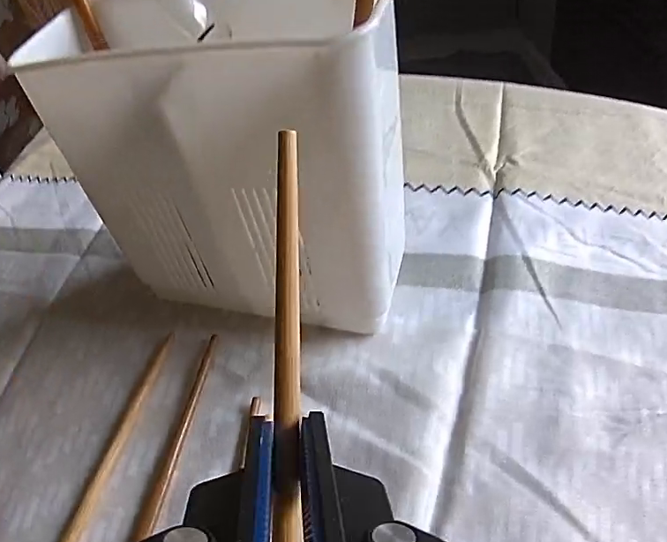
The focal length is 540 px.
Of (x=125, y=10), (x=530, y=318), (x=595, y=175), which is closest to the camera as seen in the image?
(x=125, y=10)

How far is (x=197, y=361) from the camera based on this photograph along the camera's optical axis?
264 millimetres

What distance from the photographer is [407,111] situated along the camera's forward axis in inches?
14.69

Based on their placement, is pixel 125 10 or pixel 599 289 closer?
pixel 125 10

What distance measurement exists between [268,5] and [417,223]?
15.3 centimetres

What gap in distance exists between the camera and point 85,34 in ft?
0.683

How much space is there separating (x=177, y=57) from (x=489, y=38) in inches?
71.66

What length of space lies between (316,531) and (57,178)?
387mm

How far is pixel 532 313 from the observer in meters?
0.257

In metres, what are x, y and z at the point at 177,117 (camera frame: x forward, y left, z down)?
(0.174, 0.052, -0.052)

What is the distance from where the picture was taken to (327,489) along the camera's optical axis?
0.305ft

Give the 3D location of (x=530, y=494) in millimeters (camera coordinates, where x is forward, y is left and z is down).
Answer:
(202, -84, 91)

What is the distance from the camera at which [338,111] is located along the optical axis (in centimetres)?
15.7

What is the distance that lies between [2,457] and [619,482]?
304 millimetres

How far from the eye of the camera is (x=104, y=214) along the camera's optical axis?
0.782 ft

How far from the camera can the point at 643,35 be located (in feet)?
3.156

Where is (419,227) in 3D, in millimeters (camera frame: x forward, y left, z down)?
(303, -48, -25)

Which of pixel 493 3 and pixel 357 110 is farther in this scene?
pixel 493 3

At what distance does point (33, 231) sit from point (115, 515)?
0.746ft

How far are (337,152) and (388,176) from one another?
0.036 meters

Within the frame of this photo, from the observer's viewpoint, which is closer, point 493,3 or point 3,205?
point 3,205

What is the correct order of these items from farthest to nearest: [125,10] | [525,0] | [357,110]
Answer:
[525,0] > [125,10] > [357,110]

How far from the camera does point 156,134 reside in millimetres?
183
